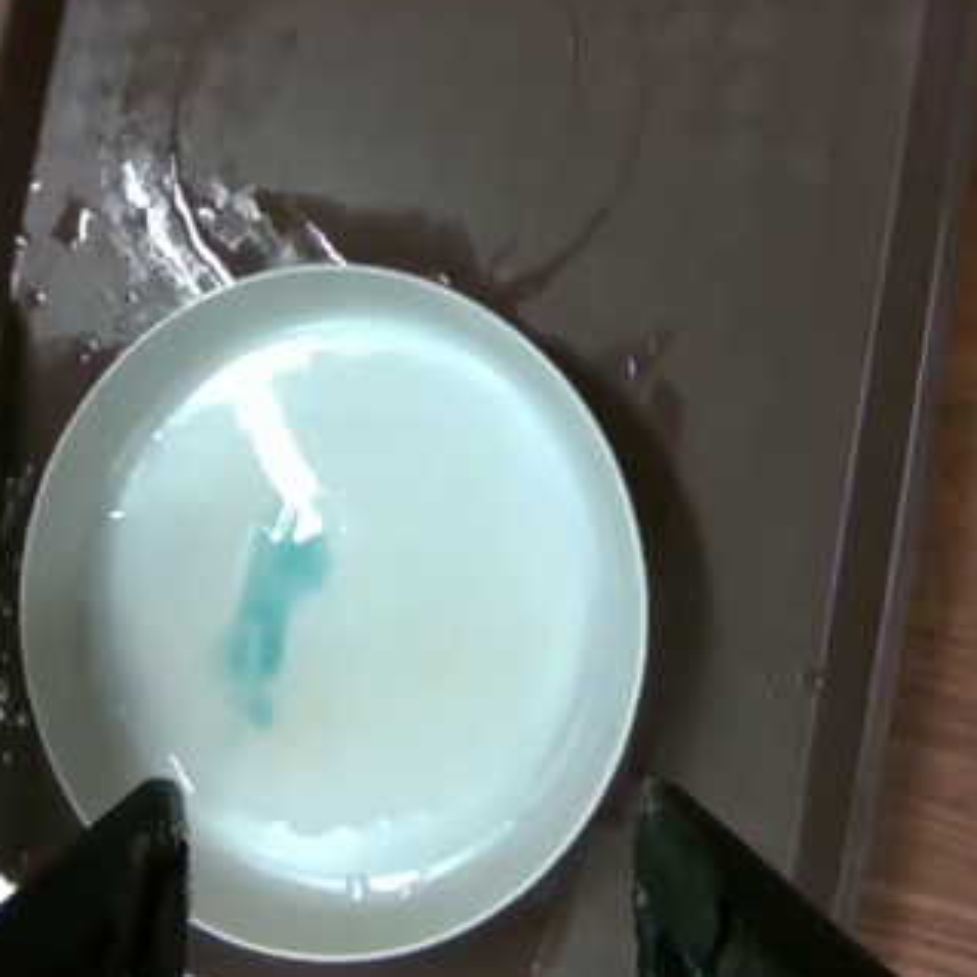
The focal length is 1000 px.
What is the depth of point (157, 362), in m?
0.302
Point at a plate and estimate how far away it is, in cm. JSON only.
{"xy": [356, 635], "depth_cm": 28.1}
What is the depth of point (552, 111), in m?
0.280
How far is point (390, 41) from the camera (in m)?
0.300
